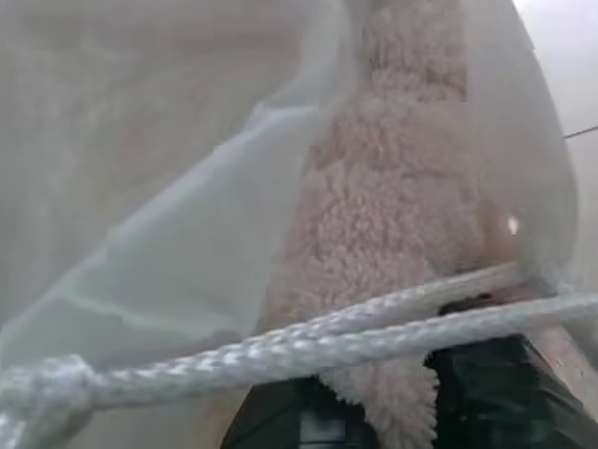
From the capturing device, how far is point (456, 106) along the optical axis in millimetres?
83

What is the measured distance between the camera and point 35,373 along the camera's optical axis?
0.066m

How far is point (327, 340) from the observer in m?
0.063

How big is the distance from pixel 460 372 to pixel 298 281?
0.022m

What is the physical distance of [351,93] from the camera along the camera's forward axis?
0.092 meters

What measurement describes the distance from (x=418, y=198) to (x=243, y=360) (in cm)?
3.0

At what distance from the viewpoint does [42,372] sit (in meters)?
0.066

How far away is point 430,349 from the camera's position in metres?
0.063

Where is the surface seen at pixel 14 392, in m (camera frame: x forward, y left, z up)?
(0.066, 0.029, -0.017)

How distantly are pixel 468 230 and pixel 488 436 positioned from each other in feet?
0.086

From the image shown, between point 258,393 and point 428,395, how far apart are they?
1.6cm

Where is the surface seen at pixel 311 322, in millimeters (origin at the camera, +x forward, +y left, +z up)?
(67, -1, -10)

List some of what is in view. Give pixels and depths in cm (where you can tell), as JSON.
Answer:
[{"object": "towel", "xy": [382, 222], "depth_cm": 7.6}, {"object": "white cord", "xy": [288, 360]}]

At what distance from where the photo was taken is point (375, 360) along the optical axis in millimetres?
62

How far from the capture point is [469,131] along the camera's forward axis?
8.2 cm
